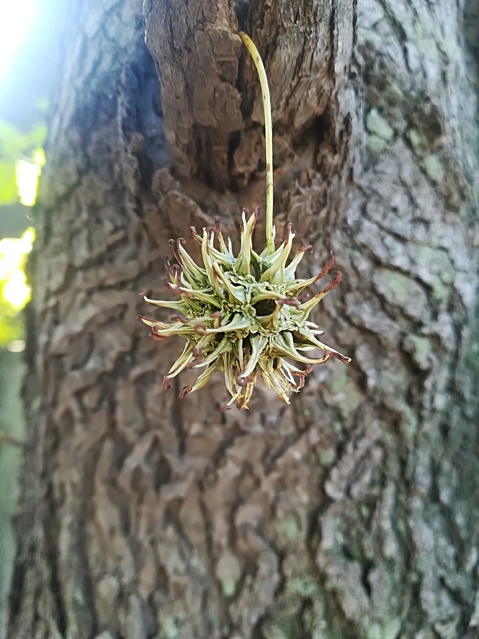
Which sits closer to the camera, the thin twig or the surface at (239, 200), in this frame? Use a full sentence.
For the thin twig versus the surface at (239, 200), closer to the camera is the thin twig.

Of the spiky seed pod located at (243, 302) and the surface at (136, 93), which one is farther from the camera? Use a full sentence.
As for the surface at (136, 93) and the spiky seed pod located at (243, 302), the farther away is the surface at (136, 93).

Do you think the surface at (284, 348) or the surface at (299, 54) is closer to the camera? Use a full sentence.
From the camera's viewpoint, the closer of the surface at (284, 348) and the surface at (299, 54) is the surface at (284, 348).

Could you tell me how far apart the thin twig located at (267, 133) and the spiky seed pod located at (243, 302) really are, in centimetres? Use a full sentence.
The 3D distance between the thin twig located at (267, 133) and the spiky seed pod located at (243, 302) comes to 3.5 centimetres.

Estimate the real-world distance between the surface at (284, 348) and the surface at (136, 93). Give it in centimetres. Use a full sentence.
A straight line from the surface at (284, 348) to the surface at (136, 93) would be 8.9 centimetres long.

